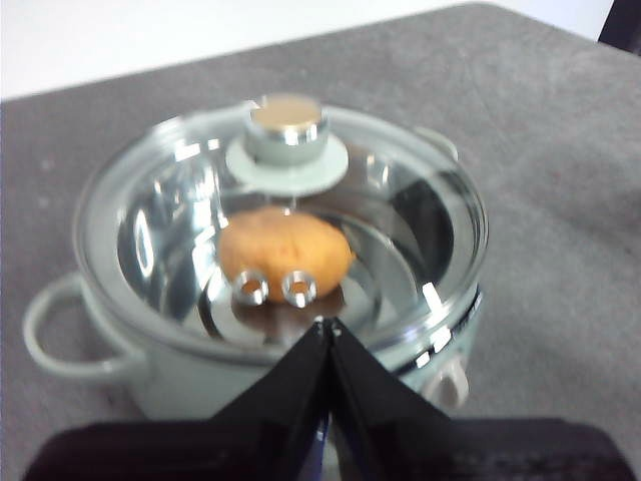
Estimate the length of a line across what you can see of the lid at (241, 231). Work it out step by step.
True span ~ 23.6 cm
Edges: (76, 252), (480, 203)
Span in pixels = sqrt((480 - 76)**2 + (252 - 203)**2) = 407 px
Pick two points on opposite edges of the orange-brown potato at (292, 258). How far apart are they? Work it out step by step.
True span ~ 8.8 cm
Edges: (226, 227), (339, 280)
Span in pixels = sqrt((339 - 226)**2 + (280 - 227)**2) = 125 px
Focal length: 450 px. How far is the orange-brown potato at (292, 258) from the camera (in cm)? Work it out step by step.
Depth = focal length * true span / span in pixels = 450 * 8.8 / 125 = 31.7 cm
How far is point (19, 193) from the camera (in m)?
0.49
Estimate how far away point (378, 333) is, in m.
0.22
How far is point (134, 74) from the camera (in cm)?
70.9
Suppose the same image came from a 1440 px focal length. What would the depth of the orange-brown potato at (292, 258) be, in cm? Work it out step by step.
Depth = focal length * true span / span in pixels = 1440 * 8.8 / 125 = 101.4 cm
